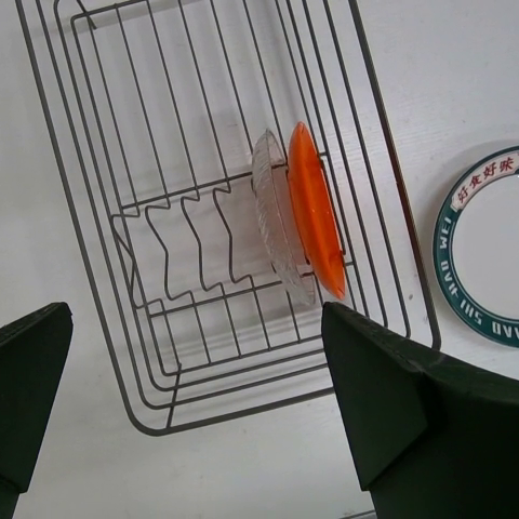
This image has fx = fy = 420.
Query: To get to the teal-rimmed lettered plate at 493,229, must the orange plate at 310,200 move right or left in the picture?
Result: right
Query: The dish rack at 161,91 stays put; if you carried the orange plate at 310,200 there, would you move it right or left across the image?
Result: left
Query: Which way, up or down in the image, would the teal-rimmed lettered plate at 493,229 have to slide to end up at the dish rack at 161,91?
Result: up
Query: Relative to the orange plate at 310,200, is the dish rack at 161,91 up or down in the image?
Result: up
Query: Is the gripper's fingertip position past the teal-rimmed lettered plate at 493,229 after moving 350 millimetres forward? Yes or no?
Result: yes
